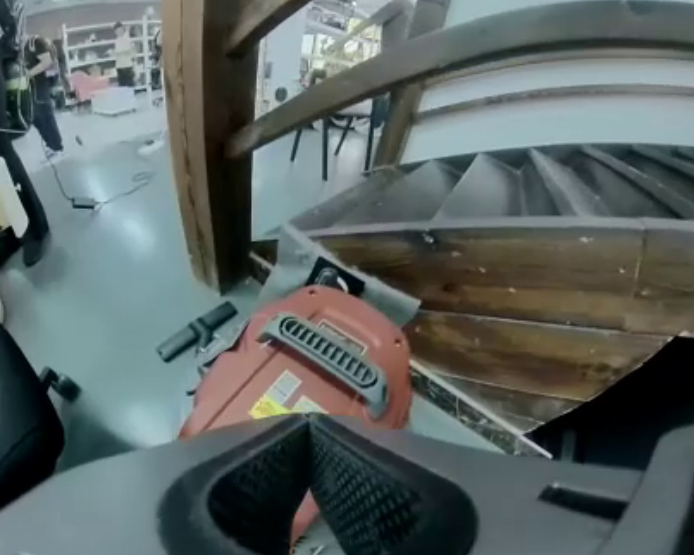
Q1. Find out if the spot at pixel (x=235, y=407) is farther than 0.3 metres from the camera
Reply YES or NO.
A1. NO.

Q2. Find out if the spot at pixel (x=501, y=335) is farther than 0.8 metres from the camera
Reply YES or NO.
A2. NO.

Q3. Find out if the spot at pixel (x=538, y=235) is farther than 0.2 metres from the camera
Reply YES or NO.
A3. YES.

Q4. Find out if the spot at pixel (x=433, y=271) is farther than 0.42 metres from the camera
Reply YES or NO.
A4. YES.

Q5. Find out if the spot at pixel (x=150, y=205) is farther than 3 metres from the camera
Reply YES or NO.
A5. NO.

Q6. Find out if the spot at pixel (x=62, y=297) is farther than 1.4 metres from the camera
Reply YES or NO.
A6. NO.

